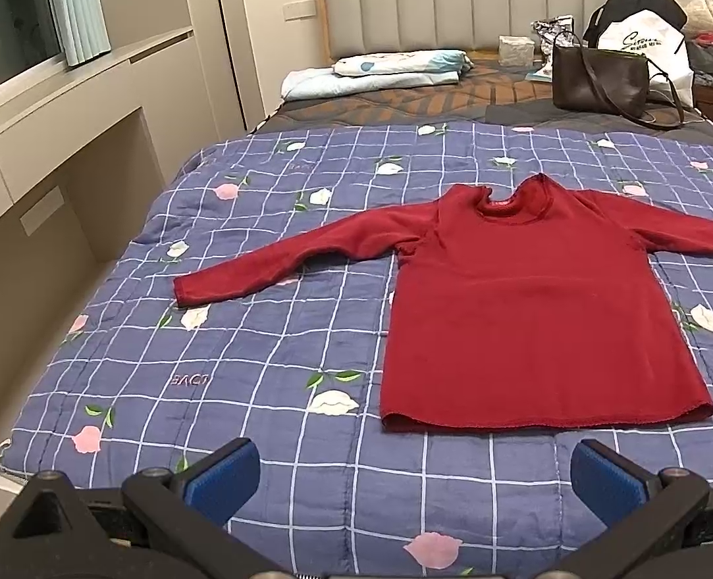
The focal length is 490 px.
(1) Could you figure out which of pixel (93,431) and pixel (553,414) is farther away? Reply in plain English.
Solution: Pixel (93,431), it's more distant.
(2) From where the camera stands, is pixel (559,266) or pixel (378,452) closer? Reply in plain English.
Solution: Pixel (378,452) is nearer the lens.
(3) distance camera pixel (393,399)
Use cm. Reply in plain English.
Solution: 52.8 centimeters from the camera.
